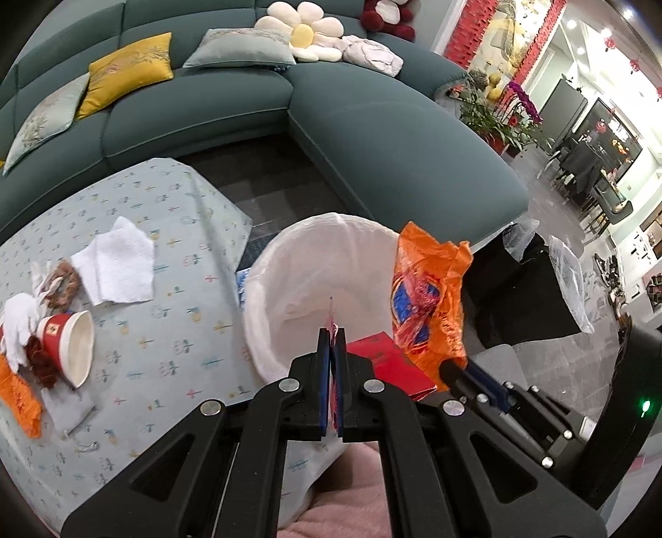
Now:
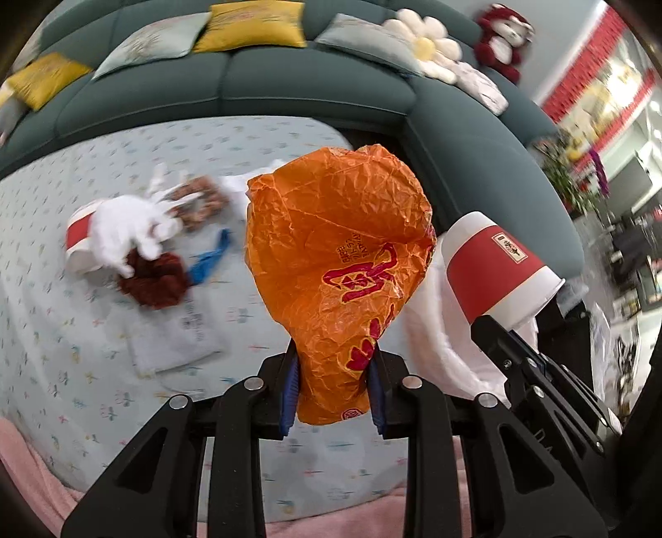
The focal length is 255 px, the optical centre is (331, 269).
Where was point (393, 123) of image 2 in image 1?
[281, 119]
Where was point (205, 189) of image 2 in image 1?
[66, 273]
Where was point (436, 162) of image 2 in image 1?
[322, 146]
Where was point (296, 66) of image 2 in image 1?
[165, 100]
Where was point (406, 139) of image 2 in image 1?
[293, 131]
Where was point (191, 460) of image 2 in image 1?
on the gripper
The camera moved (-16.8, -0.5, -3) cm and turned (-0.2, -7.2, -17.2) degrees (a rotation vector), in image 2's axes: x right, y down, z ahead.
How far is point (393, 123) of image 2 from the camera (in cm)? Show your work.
In image 1: (281, 119)
Lens distortion: too large to triangulate
Depth by eye ≈ 86.4 cm
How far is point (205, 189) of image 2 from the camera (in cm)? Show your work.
In image 1: (66, 273)
Lens distortion: too large to triangulate
Depth by eye ≈ 28.0 cm
